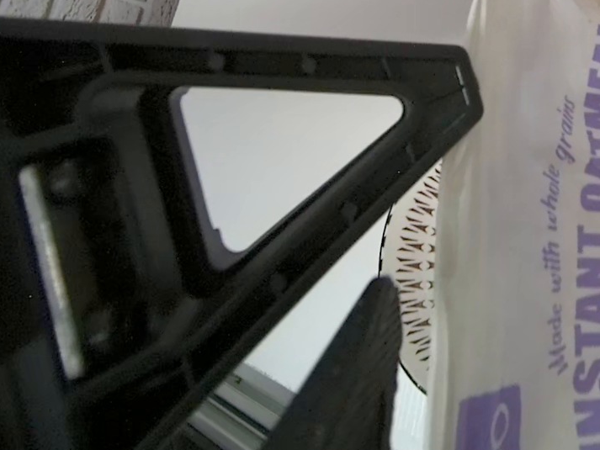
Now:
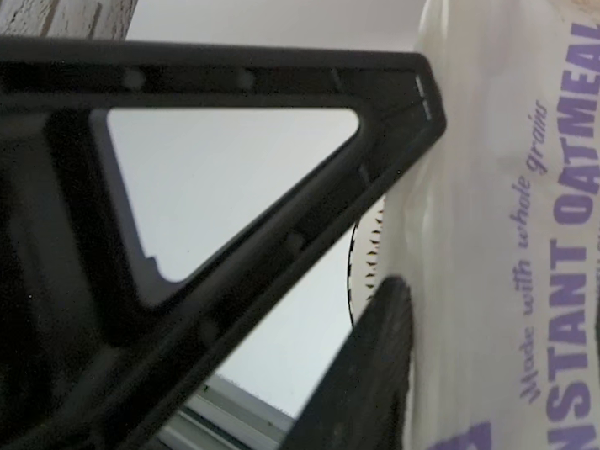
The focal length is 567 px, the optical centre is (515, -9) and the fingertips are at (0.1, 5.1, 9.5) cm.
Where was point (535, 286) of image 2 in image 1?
[563, 266]
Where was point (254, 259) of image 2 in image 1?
[312, 227]
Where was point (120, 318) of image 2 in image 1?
[196, 275]
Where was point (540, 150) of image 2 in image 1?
[568, 141]
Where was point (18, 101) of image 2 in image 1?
[124, 77]
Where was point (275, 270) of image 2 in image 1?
[332, 235]
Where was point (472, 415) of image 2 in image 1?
[503, 376]
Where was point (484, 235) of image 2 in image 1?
[516, 217]
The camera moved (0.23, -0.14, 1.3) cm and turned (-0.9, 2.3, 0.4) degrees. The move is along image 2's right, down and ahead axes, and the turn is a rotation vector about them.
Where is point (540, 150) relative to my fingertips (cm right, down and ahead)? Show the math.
In image 1: (568, 141)
Lens distortion: small
With the camera's turn undone = (568, 141) rotated by (0.9, -2.3, -0.4) degrees = (546, 131)
Shift in y = 131 − 150 = -19 px
Pixels from centre = 131 − (-9) = 140 px
Depth = (focal length × move down − pixels from centre × move ahead) / shift = (567 × (-0.14) − 140 × 1.3) / (-19) = (-79.38 − 182) / (-19) = -261.38 / (-19) = 13.8 cm
Right of the camera ≈ 0.6 cm
Down from the camera ≈ 3.6 cm
From the fingertips = (right, down, depth) − fingertips = (0.6, 3.6, 13.8) − (0.1, 5.1, 9.5) = (0.5, -1.5, 4.3) cm
Would closing now pinch that exact spot? no
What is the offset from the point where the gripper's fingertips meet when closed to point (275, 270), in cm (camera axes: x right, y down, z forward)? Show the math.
In image 1: (332, 235)
Lens distortion: small
With the camera's turn undone = (332, 235) rotated by (0.9, -2.3, -0.4) degrees = (310, 229)
Shift in y = 229 − 270 = -41 px
Pixels from centre = 229 − (-9) = 238 px
Depth = (focal length × move down − pixels from centre × move ahead) / shift = (567 × (-0.14) − 238 × 1.3) / (-41) = (-79.38 − 309.4) / (-41) = -388.78 / (-41) = 9.5 cm
Right of the camera ≈ -4.0 cm
Down from the camera ≈ 4.3 cm
From the fingertips = (right, down, depth) − fingertips = (-4.0, 4.3, 9.5) − (0.1, 5.1, 9.5) = (-4.1, -0.8, 0.0) cm
Would closing now pinch that exact spot? maybe
